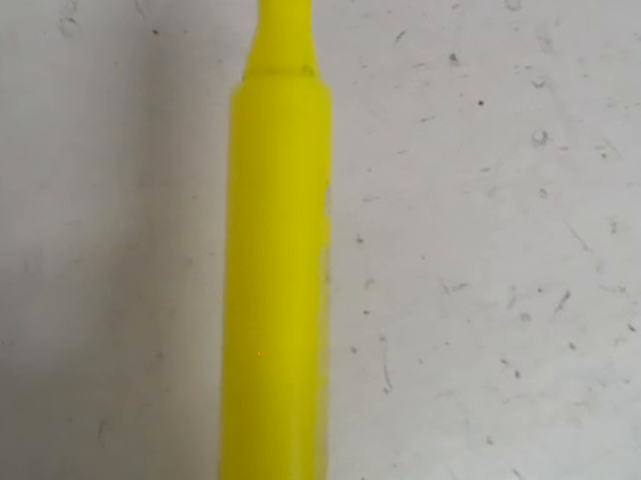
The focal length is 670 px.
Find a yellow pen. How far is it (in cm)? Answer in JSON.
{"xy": [273, 390], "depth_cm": 8.6}
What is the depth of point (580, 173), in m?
0.145
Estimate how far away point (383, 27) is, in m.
0.140
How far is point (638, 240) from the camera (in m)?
0.146
